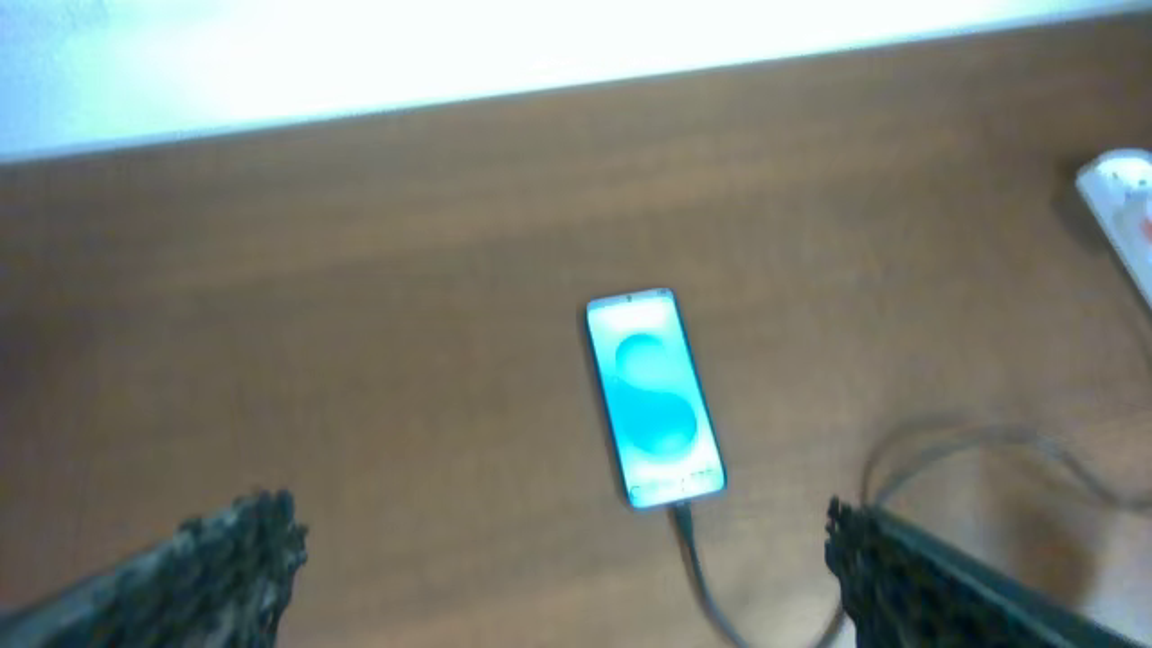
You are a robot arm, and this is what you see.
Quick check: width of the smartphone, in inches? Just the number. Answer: 3.0
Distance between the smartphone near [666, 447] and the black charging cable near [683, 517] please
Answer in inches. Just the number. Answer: 2.0
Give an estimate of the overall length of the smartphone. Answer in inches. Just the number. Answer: 6.5
